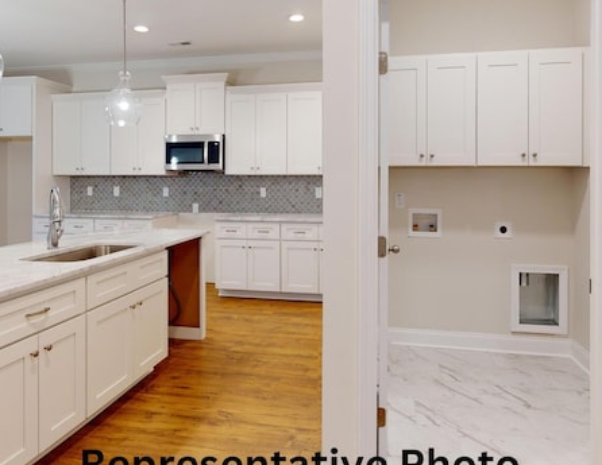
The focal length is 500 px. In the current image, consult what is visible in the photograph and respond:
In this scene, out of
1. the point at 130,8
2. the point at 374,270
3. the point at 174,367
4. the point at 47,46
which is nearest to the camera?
the point at 374,270

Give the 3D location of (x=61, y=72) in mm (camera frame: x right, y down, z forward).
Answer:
(-3146, -2109, 6526)

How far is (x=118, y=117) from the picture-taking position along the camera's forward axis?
389 cm

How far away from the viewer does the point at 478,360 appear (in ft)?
11.6

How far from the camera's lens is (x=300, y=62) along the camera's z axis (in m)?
5.92

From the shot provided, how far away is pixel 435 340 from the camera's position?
379 centimetres

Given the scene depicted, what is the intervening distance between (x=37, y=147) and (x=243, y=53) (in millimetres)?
2721

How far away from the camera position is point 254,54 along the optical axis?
19.5 ft

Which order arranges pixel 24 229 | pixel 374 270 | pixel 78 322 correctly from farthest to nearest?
1. pixel 24 229
2. pixel 78 322
3. pixel 374 270

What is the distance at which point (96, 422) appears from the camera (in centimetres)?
264

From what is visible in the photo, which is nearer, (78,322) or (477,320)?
(78,322)

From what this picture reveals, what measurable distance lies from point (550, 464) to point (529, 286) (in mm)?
1672

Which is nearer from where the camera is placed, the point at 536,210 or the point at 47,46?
the point at 536,210

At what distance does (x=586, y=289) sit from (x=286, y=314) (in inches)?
104

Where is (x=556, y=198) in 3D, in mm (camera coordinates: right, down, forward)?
(1811, -240, 3548)

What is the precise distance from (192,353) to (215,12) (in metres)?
2.99

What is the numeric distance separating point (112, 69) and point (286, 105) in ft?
8.02

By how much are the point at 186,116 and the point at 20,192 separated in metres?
2.76

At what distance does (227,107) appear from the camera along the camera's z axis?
578 cm

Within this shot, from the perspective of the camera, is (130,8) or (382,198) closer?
(382,198)

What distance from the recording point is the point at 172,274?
4.02 m

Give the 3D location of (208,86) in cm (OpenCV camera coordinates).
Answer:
(-107, -169, 577)

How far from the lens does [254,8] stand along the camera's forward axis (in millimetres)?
4411
